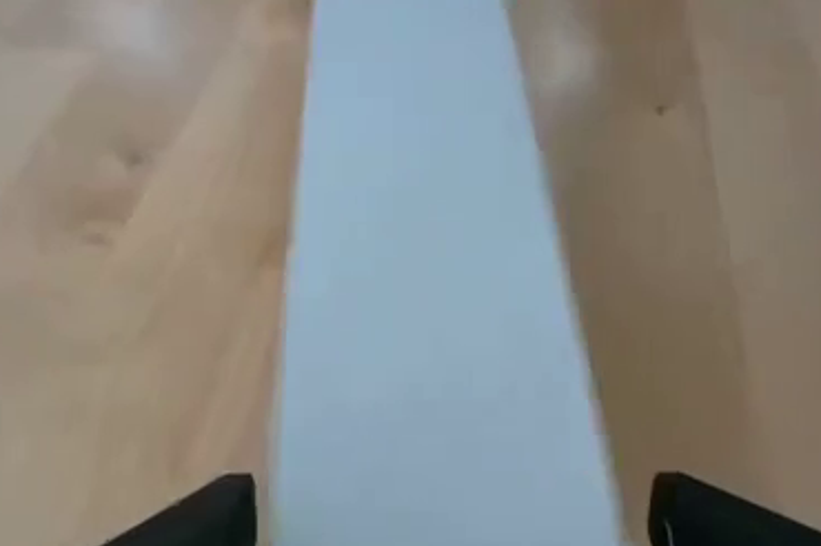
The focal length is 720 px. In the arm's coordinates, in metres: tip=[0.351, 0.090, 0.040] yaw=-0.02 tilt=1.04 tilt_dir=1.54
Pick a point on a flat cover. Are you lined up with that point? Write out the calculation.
Flat cover: pixel (438, 420)
Going straight down, the gripper lands at: (464, 505)
Offset right in the picture ≈ -0.004 m
Offset up in the picture ≈ 0.011 m
Picture right, in the arm's axes = (cos(yaw), sin(yaw)) = (cos(-0.02), sin(-0.02)) = (1.000, -0.020)
Picture up, in the arm's axes = (-sin(yaw), cos(yaw)) = (0.020, 1.000)
Move = offset right × picture right + offset up × picture up = -0.004 × (1.000, -0.020) + 0.011 × (0.020, 1.000) = (-0.004, 0.011) m
New position = tip + move = (0.351, 0.090) + (-0.004, 0.011) = (0.347, 0.101) m
Length of the move = √((-0.004)² + 0.011²) = 0.012 m
Lined up (within 0.02 m)? 0.012 < 0.02, so yes
